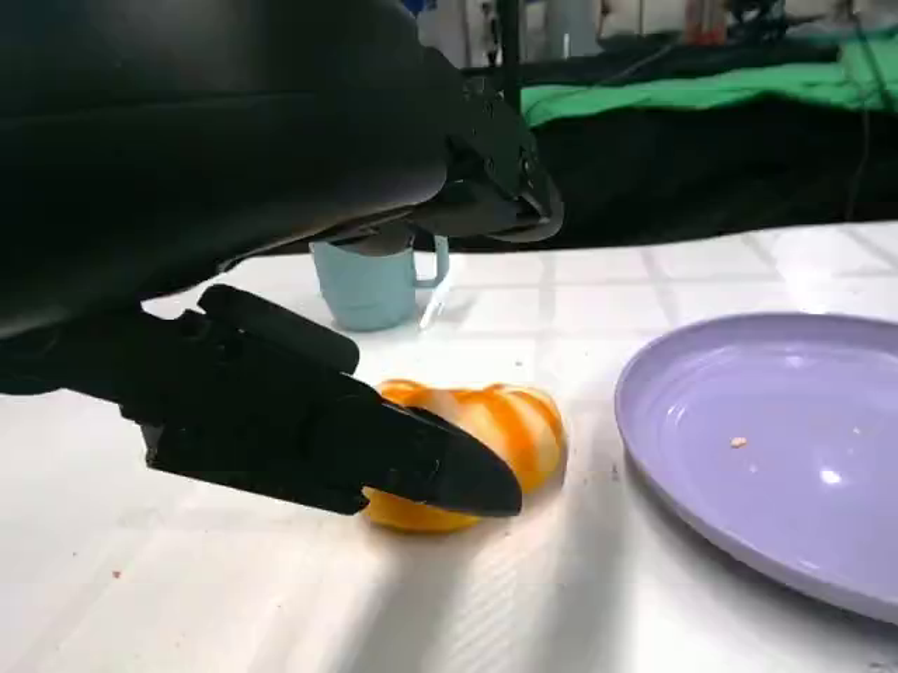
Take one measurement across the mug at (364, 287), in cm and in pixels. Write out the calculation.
Physical size: about 9.4 cm
Edges: (318, 287), (435, 288)
Size in the image = sqrt((435 - 318)^2 + (288 - 287)^2) = 117 px
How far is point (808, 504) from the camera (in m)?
0.225
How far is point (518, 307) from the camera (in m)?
0.429
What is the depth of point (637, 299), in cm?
42.0
